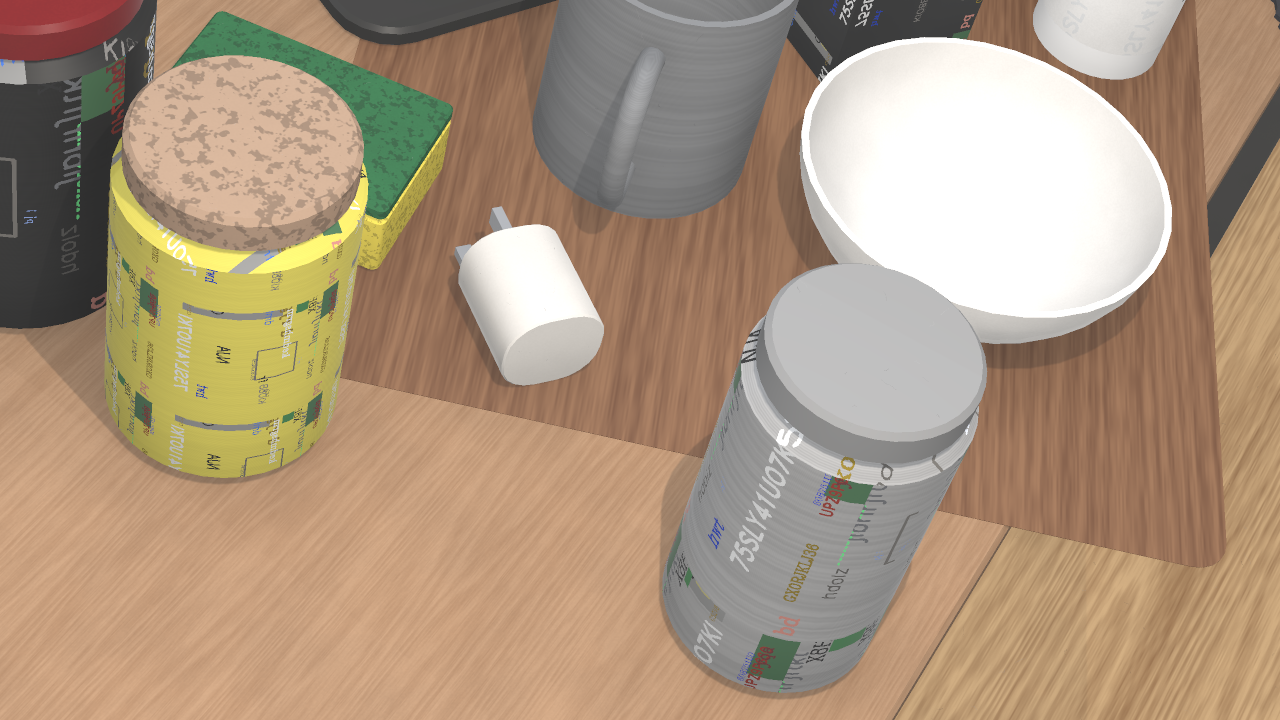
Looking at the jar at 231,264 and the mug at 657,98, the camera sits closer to the jar.
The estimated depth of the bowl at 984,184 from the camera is 96 centimeters.
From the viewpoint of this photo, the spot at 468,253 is 85 centimeters away.
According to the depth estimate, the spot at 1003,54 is 95 centimeters from the camera.
